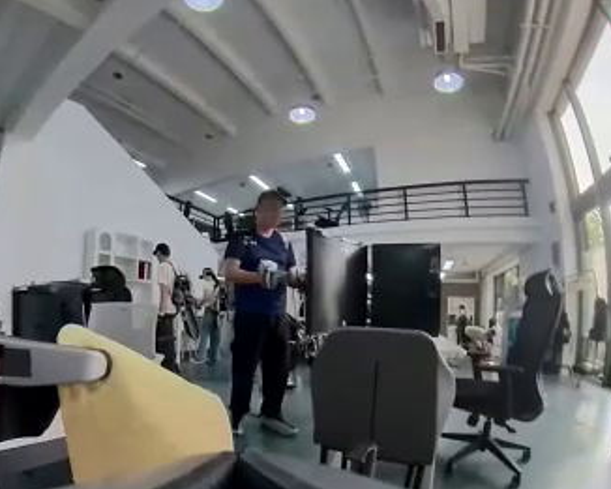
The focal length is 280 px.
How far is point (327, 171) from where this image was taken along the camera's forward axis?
631.5 centimetres

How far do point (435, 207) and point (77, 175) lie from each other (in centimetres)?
580.5

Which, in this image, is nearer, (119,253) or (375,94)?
(119,253)

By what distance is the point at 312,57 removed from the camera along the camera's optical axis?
5.11m

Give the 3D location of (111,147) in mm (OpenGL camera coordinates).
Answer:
(-2530, 1469, -3310)

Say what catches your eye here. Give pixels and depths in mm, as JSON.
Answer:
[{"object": "cloth", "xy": [145, 413], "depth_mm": 156}]

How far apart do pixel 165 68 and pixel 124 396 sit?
20.221 feet

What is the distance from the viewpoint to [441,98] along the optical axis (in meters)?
5.59

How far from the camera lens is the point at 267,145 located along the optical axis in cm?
631.1

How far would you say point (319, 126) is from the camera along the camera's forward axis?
6.14m

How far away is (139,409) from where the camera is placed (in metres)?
0.15

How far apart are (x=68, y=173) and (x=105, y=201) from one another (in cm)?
63.1

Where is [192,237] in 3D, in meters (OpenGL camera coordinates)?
(-2.002, 0.189, -4.838)

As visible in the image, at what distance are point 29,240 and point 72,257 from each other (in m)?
0.57

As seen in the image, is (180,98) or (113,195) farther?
(180,98)

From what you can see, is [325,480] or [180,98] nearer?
[325,480]

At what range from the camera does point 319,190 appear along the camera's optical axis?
637.5 centimetres

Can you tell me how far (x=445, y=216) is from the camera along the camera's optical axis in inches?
212.97
